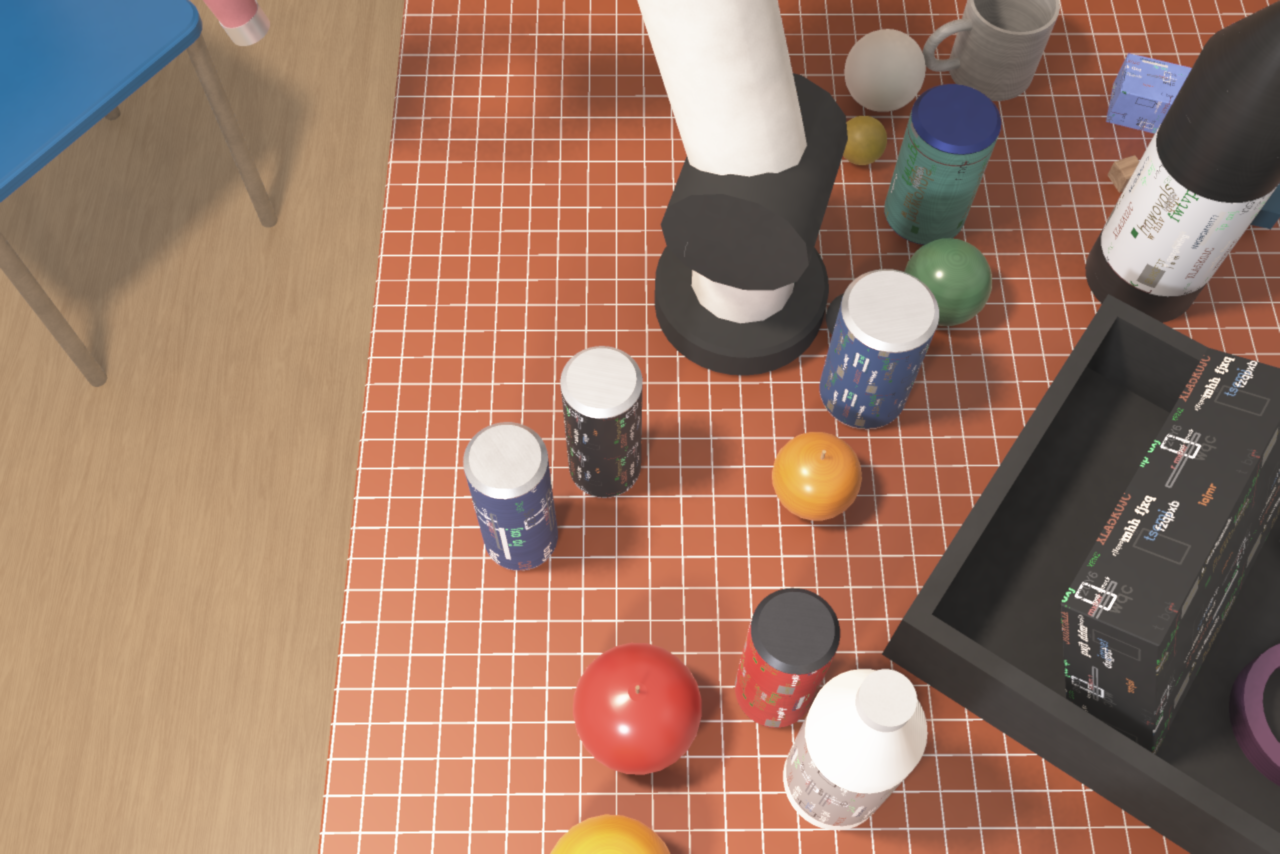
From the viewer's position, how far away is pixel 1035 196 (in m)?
1.059

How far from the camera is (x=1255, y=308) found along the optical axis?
101.1 centimetres

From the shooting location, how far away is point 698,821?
830 millimetres

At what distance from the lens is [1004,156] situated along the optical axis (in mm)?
1078

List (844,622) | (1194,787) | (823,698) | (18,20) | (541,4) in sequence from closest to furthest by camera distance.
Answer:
(823,698)
(1194,787)
(844,622)
(541,4)
(18,20)

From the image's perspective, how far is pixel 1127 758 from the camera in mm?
776

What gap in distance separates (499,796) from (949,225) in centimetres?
55.1

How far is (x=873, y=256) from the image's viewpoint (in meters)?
1.031

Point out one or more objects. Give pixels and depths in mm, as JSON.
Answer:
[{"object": "cube", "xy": [1123, 172], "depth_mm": 1047}, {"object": "bottle", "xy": [854, 747], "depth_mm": 690}]

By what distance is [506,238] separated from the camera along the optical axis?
1037mm

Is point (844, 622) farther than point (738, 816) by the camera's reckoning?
Yes

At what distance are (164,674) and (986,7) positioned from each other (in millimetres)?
1382

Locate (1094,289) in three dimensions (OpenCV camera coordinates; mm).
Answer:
(359, -109, 1012)

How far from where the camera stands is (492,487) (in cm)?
79.0

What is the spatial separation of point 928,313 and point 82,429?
152.7cm

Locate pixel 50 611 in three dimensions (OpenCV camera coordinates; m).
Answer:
(-0.844, 0.264, 1.836)

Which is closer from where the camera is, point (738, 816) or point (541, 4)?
point (738, 816)

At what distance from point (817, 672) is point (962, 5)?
0.689m
